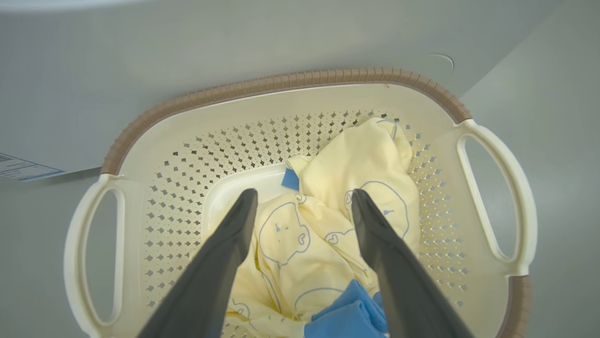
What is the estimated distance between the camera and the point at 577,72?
0.39 m

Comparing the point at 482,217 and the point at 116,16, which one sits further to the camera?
the point at 482,217

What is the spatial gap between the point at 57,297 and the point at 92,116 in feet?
0.86

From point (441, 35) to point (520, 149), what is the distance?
272mm

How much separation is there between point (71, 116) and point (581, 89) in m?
0.70

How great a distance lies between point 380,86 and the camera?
0.710 ft

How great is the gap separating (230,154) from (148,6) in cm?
18.3

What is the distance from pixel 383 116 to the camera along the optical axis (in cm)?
25.7

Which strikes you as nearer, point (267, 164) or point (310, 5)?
point (310, 5)

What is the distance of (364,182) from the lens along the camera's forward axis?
26.1 cm

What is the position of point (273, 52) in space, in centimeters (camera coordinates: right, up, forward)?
(-1.9, 8.7, 18.0)

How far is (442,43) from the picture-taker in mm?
208

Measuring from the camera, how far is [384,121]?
25.9 cm

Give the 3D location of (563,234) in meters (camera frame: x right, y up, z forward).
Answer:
(0.365, -0.091, 0.320)

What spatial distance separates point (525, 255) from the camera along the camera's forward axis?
161 mm

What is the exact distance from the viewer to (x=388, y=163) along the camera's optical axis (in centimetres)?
25.1

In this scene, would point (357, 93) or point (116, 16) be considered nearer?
point (116, 16)
